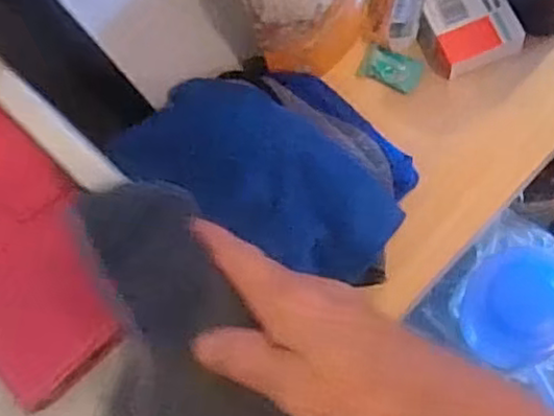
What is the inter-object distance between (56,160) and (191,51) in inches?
5.47

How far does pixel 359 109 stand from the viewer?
501mm

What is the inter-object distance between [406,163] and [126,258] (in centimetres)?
22.4

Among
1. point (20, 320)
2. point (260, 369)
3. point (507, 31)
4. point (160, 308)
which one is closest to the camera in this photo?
point (260, 369)

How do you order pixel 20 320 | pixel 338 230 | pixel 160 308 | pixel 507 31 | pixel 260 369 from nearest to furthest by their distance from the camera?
pixel 260 369 < pixel 160 308 < pixel 20 320 < pixel 338 230 < pixel 507 31

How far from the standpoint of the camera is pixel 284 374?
0.28 meters

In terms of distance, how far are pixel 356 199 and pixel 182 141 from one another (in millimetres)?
110

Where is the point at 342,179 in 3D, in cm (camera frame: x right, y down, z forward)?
(4.2, -1.8, 44.2)

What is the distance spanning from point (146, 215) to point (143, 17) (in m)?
0.13

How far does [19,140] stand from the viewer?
35.6 cm

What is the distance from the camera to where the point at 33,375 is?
0.34 m

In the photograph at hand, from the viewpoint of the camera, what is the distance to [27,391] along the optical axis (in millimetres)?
342

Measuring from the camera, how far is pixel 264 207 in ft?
1.43

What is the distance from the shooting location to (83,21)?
35.5 cm

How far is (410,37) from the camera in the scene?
0.49 metres

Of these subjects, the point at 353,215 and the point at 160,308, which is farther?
the point at 353,215

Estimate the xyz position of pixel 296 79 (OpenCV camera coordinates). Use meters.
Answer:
(0.015, -0.089, 0.495)

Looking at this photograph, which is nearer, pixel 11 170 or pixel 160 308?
pixel 160 308

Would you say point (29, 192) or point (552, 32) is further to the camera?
point (552, 32)

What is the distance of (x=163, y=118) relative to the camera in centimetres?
44.4

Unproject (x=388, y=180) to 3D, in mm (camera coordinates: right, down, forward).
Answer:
(73, -18, 459)

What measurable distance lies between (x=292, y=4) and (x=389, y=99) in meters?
0.12

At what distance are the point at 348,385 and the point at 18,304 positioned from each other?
0.17 metres
